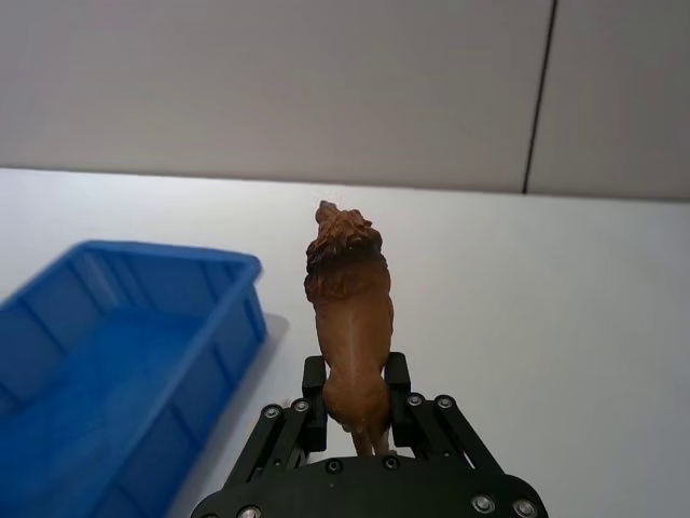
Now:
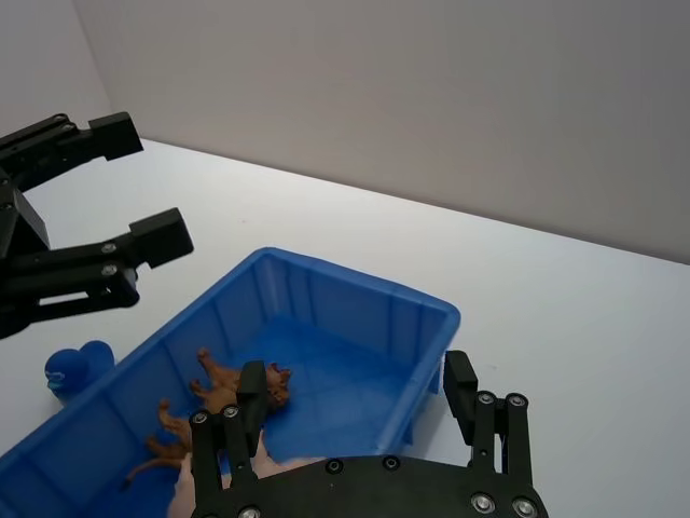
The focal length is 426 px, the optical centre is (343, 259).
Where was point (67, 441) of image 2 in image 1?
out of view
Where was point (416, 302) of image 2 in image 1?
[220, 260]
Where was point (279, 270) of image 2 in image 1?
[100, 261]
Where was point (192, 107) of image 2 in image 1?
[19, 126]
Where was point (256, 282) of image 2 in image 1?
[79, 278]
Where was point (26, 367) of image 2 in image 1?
out of view
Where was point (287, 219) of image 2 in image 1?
[132, 220]
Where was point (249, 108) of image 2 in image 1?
[78, 118]
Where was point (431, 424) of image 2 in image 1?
[260, 369]
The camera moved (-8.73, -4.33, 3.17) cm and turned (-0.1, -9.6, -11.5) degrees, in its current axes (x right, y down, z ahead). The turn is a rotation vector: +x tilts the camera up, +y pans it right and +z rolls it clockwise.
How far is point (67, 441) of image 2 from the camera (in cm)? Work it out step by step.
In image 1: out of view, so can't triangulate
Estimated depth ~ 24.4 cm
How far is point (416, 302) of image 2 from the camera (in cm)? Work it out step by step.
In image 1: (220, 260)
Lens distortion: small
Without the rotation = (220, 260) rotated by (0.1, 9.6, 11.5) degrees = (296, 243)
Disparity in x = 296 - 416 = -120 px
Pixels from centre = 296 - 343 = -47 px
Depth = (focal length * move right - pixels from centre * move ahead) / disparity = (426 * (-8.73) - (-47) * 3.17) / (-120) = (-3718.98 - (-148.99)) / (-120) = -3569.99 / (-120) = 29.7 cm
